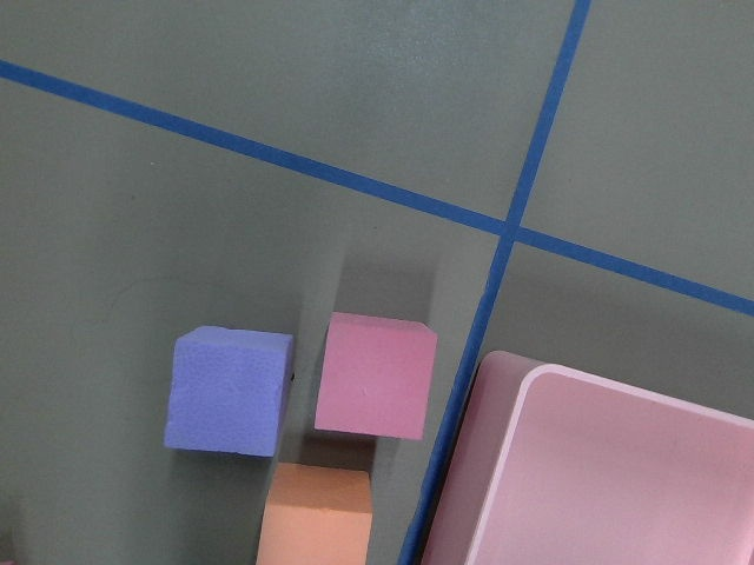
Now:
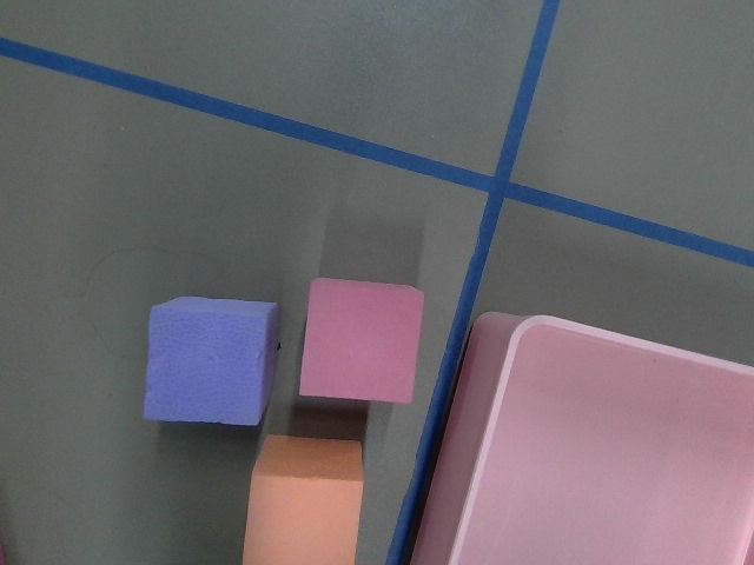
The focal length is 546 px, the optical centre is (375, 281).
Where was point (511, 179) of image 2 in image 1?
[522, 224]
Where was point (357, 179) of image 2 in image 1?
[374, 219]
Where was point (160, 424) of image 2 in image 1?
[177, 451]
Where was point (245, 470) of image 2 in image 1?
[256, 498]
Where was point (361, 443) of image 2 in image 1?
[368, 473]
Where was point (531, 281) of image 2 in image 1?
[538, 322]
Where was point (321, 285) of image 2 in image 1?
[338, 322]
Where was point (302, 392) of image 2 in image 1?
[317, 426]
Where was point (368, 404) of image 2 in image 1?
[378, 437]
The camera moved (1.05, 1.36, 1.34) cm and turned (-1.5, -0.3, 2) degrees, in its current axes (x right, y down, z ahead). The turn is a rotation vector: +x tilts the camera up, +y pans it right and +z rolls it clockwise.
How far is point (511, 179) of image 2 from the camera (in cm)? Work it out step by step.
Same point in image 1: (522, 224)
Lens distortion: small
Corrected for the turn = (522, 224) rotated by (1.5, 0.3, -2) degrees = (523, 204)
Disparity in y = 204 - 179 = 25 px
Pixels from centre = 204 - 281 = -77 px
Depth = (focal length * move down - pixels from centre * move ahead) / disparity = (546 * 1.36 - (-77) * 1.34) / 25 = (742.56 - (-103.18)) / 25 = 845.74 / 25 = 33.8 cm
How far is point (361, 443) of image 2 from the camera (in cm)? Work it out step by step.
Same point in image 1: (368, 473)
Lens distortion: small
Corrected for the turn = (368, 473) rotated by (1.5, 0.3, -2) degrees = (377, 457)
Disparity in x = 377 - 361 = 16 px
Pixels from centre = 377 - 375 = 2 px
Depth = (focal length * move right - pixels from centre * move ahead) / disparity = (546 * 1.05 - 2 * 1.34) / 16 = (573.3 - 2.68) / 16 = 570.62 / 16 = 35.7 cm
